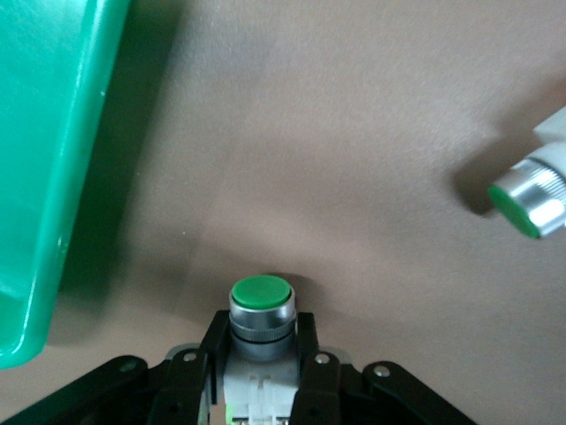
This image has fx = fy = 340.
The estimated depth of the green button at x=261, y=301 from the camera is 14 cm.
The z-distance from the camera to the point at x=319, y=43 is 13 cm.
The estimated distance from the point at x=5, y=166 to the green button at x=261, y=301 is 13 cm.
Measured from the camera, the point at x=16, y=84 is 14 cm away.
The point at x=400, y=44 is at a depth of 13 cm.
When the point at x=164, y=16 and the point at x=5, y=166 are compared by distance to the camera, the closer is the point at x=164, y=16.
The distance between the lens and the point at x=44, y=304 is 14 cm.
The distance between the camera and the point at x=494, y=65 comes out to 12 cm.
